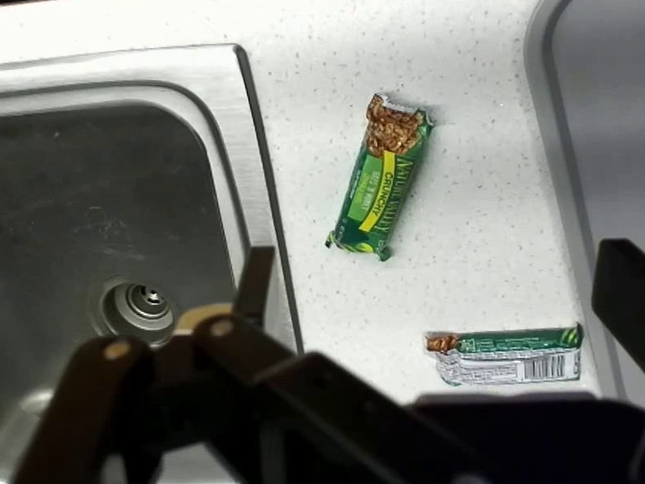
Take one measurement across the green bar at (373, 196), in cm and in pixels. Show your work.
Actual size ≈ 11.9 cm
Endpoints: (355, 252), (404, 106)
Size in pixels = √((404 - 355)² + (252 - 106)²) = 154 px
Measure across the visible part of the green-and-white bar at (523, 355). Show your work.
Actual size ≈ 11.6 cm
Endpoints: (436, 360), (580, 352)
Size in pixels = √((580 - 436)² + (360 - 352)²) = 144 px
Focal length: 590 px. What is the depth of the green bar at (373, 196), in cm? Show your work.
Distance = focal length × actual size / size in pixels = 590 × 11.9 / 154 = 45.6 cm
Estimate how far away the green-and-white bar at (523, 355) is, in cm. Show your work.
Distance = focal length × actual size / size in pixels = 590 × 11.6 / 144 = 47.5 cm
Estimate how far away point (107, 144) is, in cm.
60.3
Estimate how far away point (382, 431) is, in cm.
7.9
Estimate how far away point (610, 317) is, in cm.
15.1
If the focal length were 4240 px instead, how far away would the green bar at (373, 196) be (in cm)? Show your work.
Distance = focal length × actual size / size in pixels = 4240 × 11.9 / 154 = 327.6 cm
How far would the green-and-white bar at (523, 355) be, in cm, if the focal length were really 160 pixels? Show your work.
Distance = focal length × actual size / size in pixels = 160 × 11.6 / 144 = 12.9 cm
